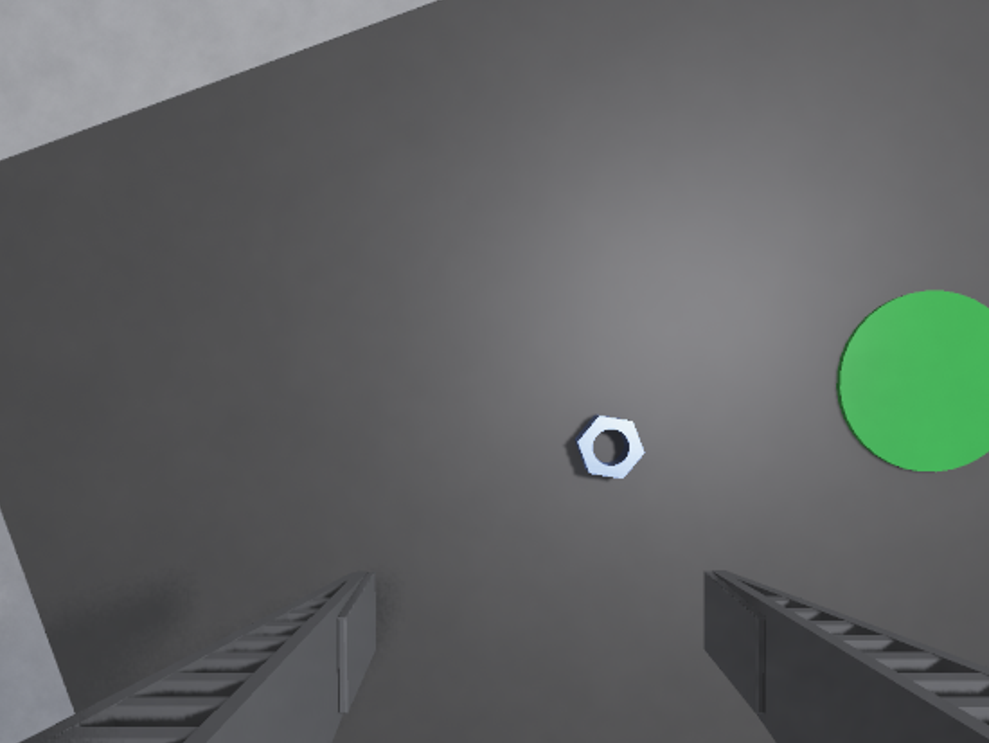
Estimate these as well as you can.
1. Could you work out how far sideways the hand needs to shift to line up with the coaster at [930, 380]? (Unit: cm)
Best guess: 23.5 centimeters to the right.
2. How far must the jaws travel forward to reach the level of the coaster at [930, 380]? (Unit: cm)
22.6 centimeters from the fingertips.
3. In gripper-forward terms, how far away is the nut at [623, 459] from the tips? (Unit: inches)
8.6 inches ahead.
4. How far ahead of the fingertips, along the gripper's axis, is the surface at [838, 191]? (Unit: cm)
23.0 centimeters or so.
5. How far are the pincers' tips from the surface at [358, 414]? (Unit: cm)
That's about 25.1 centimeters.
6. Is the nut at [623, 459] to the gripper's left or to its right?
Hmm, right.
